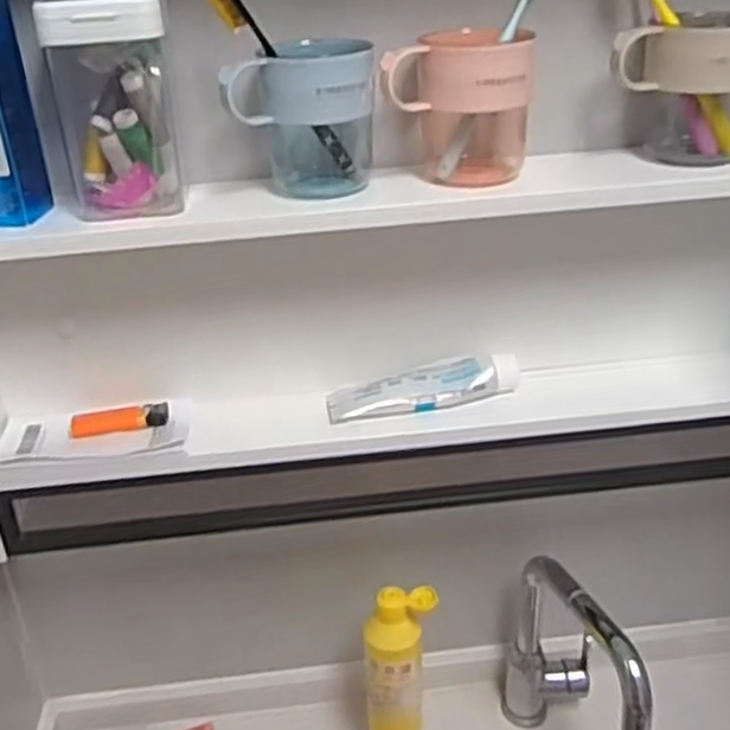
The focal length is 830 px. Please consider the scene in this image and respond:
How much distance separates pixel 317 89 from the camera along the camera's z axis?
1.876 feet

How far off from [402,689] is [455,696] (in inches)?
7.64

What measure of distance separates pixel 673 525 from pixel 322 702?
44.9 cm

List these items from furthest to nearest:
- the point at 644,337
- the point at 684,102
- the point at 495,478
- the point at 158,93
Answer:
the point at 495,478
the point at 644,337
the point at 684,102
the point at 158,93

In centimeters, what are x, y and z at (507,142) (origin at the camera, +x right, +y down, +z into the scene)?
(11.0, -17.1, 64.0)

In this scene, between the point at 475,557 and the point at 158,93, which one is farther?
the point at 475,557

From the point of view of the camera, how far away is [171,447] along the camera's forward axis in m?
0.674

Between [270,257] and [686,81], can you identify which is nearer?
[686,81]

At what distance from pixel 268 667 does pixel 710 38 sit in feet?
2.580

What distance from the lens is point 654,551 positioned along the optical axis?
99.6cm

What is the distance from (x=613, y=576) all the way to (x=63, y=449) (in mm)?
648

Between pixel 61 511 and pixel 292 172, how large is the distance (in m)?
0.380

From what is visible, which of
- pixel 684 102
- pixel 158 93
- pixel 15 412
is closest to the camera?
pixel 158 93

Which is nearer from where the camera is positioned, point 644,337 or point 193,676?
point 644,337

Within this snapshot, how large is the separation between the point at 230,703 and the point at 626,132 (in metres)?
0.720

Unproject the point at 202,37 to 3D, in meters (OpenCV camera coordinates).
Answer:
(-0.123, -0.247, 0.615)

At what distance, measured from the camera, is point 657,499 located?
3.198 ft

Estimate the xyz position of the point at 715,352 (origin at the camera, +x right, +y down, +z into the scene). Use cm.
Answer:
(31.7, -1.2, 76.6)

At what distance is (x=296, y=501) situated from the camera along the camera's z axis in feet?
2.958

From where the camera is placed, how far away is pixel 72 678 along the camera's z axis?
36.57 inches

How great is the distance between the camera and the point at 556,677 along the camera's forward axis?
892 mm

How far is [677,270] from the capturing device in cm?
78.1

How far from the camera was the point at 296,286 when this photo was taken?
2.801 feet
